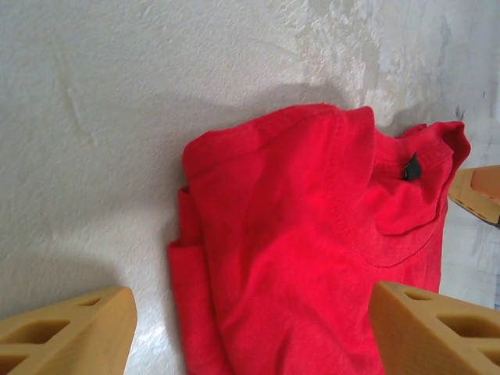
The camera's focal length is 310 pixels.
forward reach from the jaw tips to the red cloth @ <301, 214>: 33 millimeters.
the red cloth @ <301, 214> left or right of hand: Right.
